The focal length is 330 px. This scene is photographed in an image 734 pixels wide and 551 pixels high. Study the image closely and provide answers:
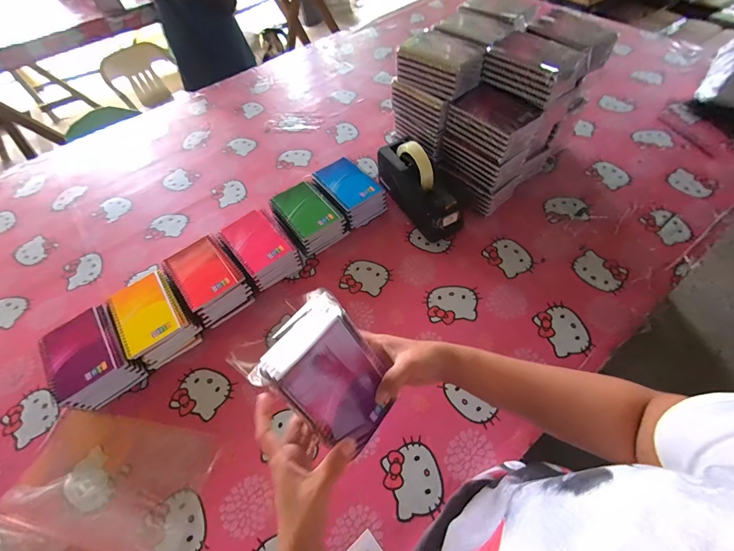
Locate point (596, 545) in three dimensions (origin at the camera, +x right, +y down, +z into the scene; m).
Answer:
(0.126, 0.148, 0.184)

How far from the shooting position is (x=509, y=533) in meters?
0.23

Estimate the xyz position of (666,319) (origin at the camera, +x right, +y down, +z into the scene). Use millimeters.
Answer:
(1242, 182, 1384)

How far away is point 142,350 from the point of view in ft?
1.66

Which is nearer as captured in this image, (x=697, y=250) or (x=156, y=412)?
(x=156, y=412)

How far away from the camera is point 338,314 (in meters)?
0.33

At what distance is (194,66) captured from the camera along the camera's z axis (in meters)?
1.53

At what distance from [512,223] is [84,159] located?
3.427ft

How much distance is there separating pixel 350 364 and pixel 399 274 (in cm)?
28.7

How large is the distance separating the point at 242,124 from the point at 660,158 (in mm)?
982

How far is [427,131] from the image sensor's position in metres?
0.65

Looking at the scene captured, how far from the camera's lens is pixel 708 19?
66.04 inches

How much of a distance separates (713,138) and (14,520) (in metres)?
1.39

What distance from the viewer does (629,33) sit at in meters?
0.99

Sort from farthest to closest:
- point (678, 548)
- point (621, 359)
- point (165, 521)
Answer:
point (621, 359), point (165, 521), point (678, 548)

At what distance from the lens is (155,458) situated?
466 mm

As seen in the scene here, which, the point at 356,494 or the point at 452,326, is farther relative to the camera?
the point at 452,326

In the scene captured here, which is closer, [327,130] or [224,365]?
[224,365]

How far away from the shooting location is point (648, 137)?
0.75m

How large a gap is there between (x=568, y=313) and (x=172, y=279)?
25.79 inches

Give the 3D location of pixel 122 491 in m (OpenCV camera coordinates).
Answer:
(-0.327, 0.289, 0.449)

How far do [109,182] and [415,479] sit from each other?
909 millimetres

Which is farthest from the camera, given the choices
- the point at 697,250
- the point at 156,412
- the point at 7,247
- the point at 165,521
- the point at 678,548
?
the point at 7,247
